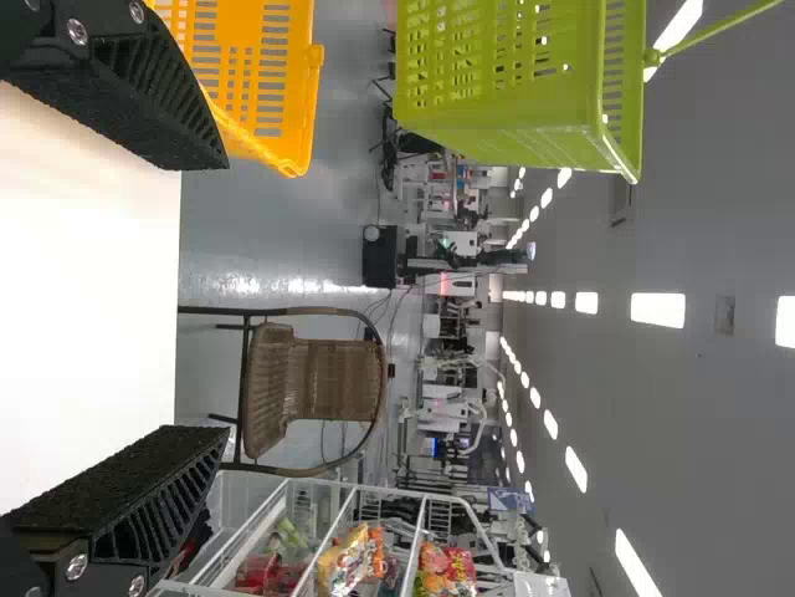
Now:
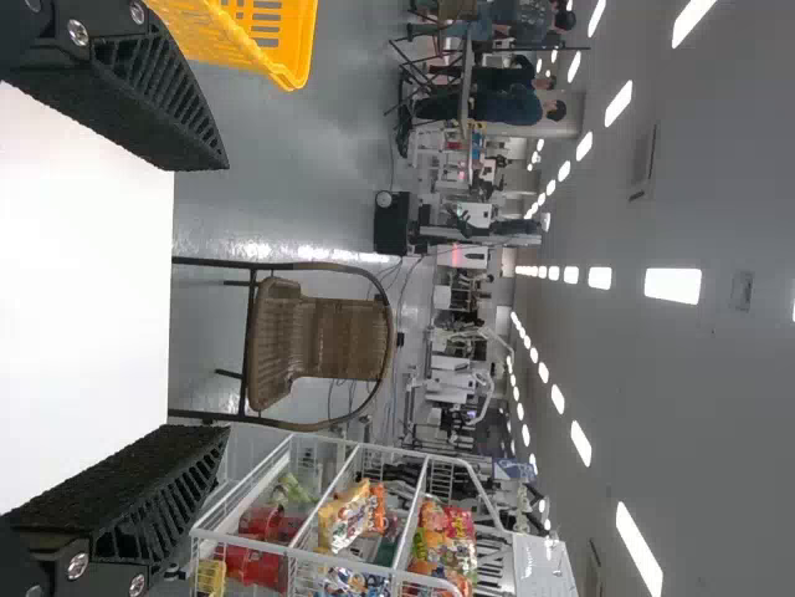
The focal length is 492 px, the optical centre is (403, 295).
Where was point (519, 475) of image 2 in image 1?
[516, 505]
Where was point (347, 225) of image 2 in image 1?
[336, 261]
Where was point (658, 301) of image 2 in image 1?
[645, 326]
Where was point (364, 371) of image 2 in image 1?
[358, 411]
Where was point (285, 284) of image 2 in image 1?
[278, 328]
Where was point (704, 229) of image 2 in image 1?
[686, 254]
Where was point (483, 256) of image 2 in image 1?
[471, 284]
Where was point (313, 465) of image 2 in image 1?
[308, 505]
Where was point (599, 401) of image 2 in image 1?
[592, 425]
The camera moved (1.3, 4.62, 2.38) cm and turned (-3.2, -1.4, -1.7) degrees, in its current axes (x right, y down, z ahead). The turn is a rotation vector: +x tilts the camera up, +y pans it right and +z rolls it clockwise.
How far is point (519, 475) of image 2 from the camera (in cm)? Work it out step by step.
In image 1: (516, 505)
Lens distortion: small
Corrected for the turn = (516, 505) rotated by (3.2, 1.4, 1.7) degrees = (520, 478)
Parallax in y = 478 - 475 = 3 px, too small to triangulate
Estimated depth ≈ 655.6 cm
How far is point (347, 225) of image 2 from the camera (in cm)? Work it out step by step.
In image 1: (336, 261)
Lens distortion: small
Corrected for the turn = (336, 261) rotated by (3.2, 1.4, 1.7) degrees = (349, 232)
Parallax in y = 232 - 225 = 7 px, too small to triangulate
Estimated depth ≈ 372.1 cm
